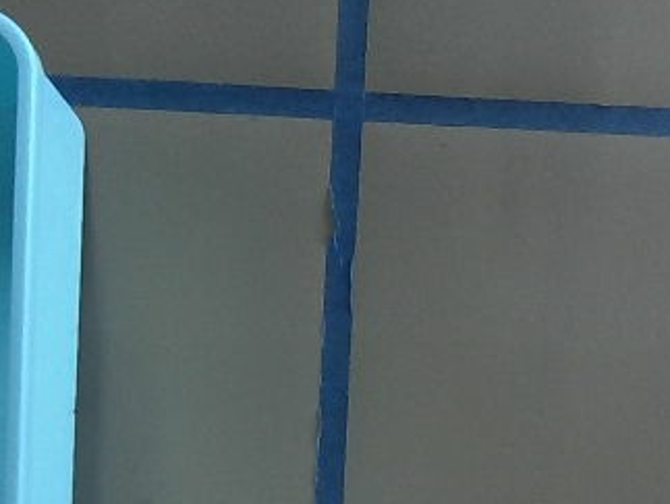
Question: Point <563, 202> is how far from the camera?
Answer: 337 millimetres

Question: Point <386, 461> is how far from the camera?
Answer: 336 millimetres

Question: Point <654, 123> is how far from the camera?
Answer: 338 millimetres

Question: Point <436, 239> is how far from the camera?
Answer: 335 millimetres

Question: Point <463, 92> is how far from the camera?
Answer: 335 millimetres

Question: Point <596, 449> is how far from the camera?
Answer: 339 millimetres

